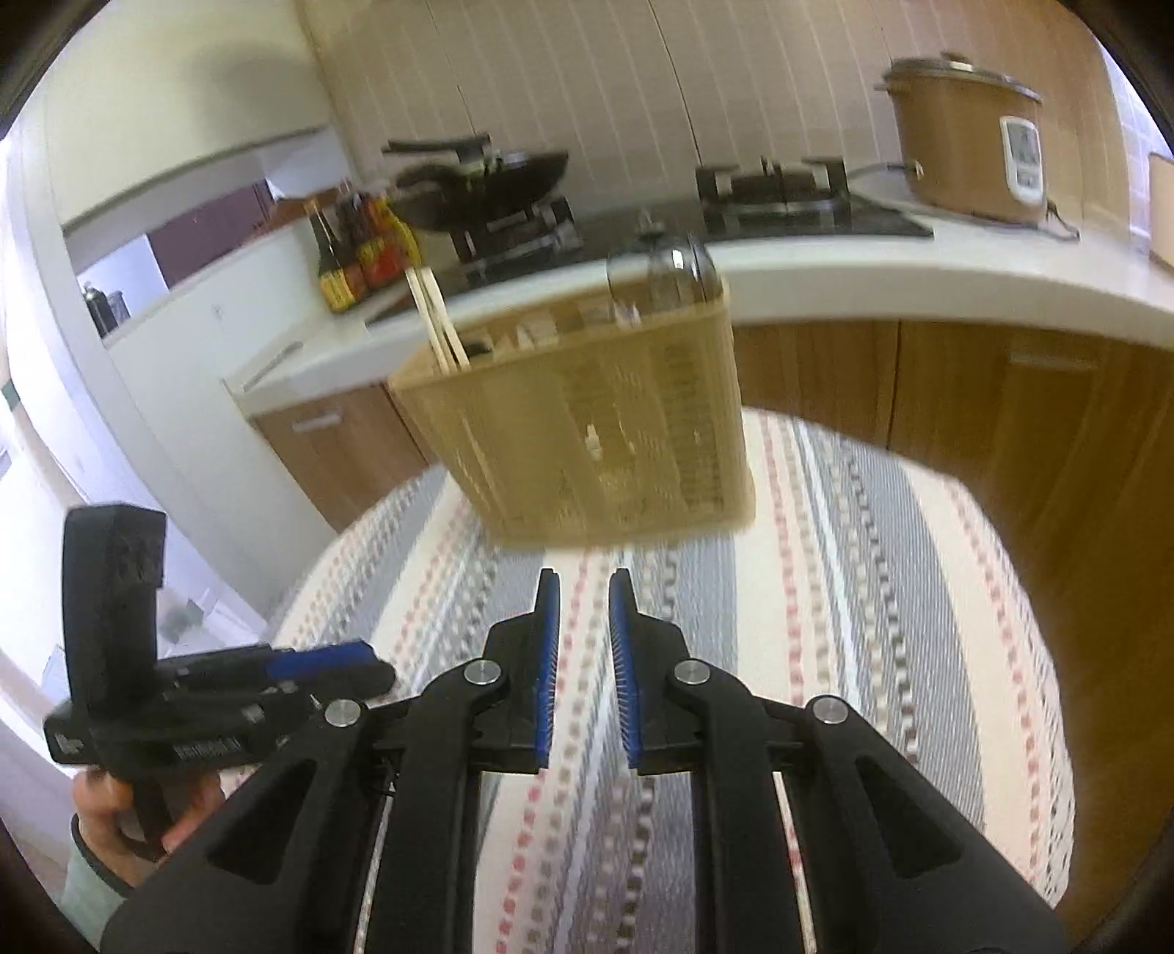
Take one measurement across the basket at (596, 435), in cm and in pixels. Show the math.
Actual size ≈ 15.5 cm
Opposite edges: (553, 298), (585, 545)
Size in the image = √((585 − 553)² + (545 − 298)²) = 249 px
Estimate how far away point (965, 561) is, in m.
0.185
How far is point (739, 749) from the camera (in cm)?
5.6
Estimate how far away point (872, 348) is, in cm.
33.9
